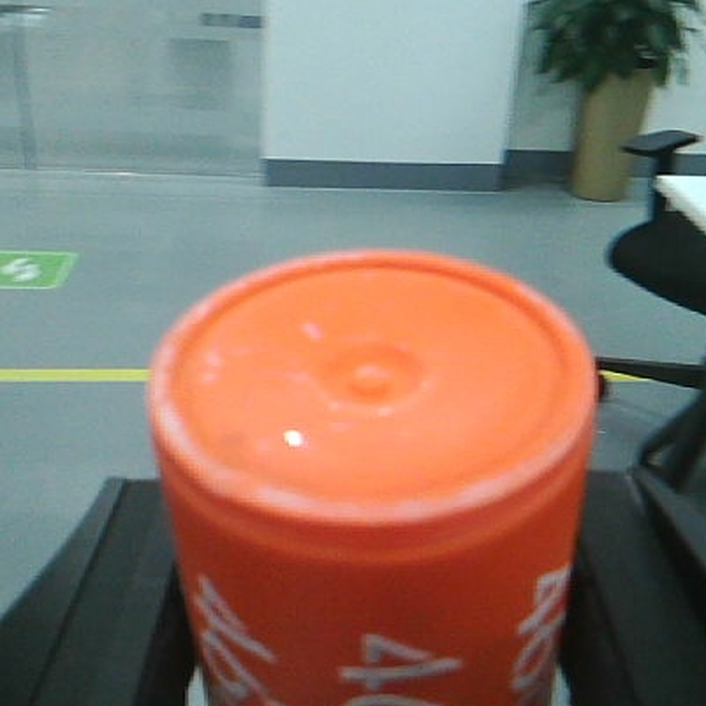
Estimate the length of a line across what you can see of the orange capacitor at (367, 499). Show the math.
Actual size ≈ 3.9 cm
Edges: (164, 499), (581, 499)
Size in the image = 581 - 164 = 417 px
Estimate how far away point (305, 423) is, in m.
0.08
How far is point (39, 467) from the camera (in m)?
1.77
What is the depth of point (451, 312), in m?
0.09
